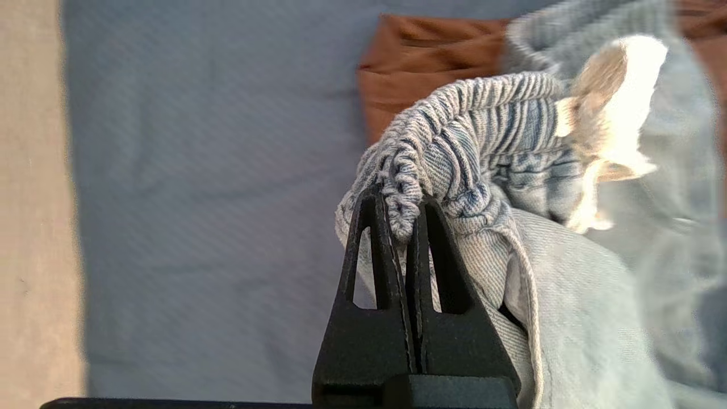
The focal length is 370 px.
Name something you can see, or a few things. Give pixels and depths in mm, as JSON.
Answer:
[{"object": "elastic waistband", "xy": [455, 130], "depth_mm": 134}]

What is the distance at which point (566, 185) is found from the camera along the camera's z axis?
0.541ft

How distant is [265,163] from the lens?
0.269 m

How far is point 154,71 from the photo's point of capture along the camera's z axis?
9.97 inches

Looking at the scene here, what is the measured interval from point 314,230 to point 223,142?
9.1 centimetres

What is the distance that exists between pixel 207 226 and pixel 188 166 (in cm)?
4.5

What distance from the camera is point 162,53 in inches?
9.98

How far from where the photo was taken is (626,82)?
137mm

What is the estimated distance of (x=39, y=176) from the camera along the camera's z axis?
26.0cm

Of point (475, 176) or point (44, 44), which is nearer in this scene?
point (475, 176)

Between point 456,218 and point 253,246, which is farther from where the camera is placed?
point 253,246

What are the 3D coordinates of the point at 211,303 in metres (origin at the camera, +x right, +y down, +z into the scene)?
(-0.113, 0.069, 0.273)

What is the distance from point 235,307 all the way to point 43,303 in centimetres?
14.2

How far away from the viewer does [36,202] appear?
26.2cm

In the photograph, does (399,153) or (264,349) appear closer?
(399,153)

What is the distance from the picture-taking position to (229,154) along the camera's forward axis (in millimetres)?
264

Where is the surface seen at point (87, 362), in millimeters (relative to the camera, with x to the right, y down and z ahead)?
(-211, 115, 278)

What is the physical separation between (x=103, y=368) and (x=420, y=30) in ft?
1.148
